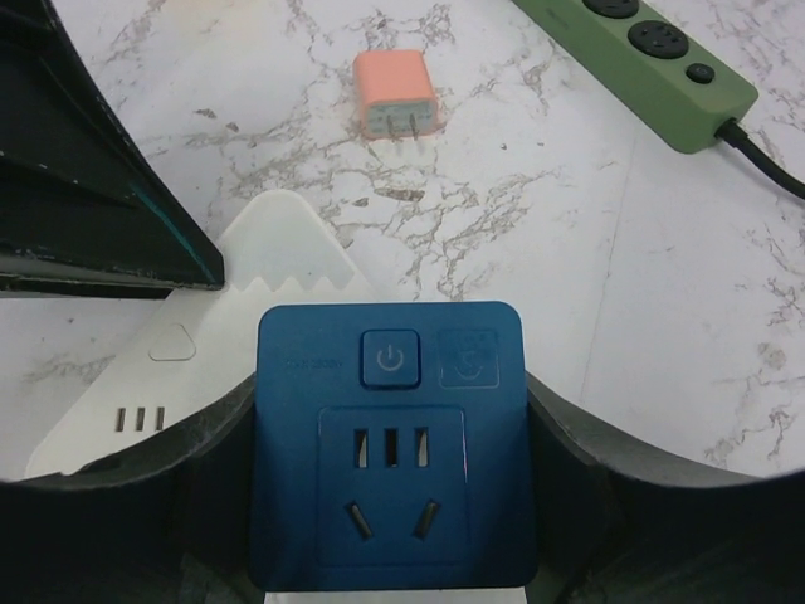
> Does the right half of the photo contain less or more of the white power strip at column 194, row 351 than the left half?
less
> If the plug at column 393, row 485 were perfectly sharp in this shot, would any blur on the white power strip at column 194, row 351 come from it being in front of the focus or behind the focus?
behind the focus
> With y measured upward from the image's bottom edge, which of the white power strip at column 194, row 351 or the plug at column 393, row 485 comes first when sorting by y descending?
the white power strip
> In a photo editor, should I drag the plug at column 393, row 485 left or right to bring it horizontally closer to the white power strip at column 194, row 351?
left
